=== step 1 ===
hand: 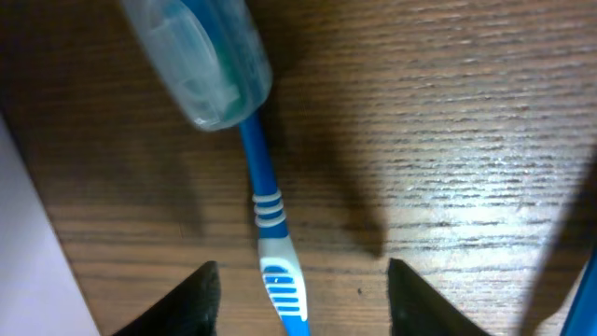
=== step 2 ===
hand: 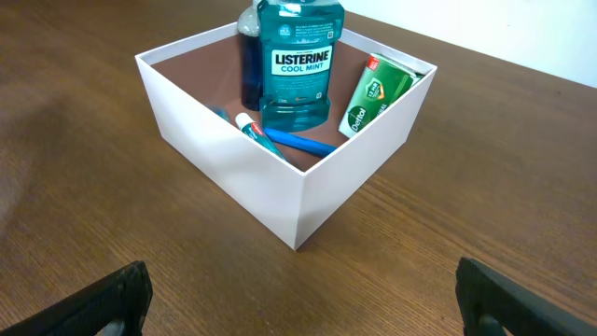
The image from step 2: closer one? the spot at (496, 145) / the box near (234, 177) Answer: box near (234, 177)
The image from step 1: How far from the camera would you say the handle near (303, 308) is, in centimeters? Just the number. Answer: 10.2
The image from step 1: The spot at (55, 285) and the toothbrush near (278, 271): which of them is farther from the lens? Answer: spot at (55, 285)
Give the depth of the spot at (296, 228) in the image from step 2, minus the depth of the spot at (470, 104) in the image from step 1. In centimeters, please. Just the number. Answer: 13.9
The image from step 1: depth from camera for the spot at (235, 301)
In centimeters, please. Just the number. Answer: 12.2
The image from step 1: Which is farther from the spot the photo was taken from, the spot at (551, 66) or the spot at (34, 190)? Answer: spot at (34, 190)
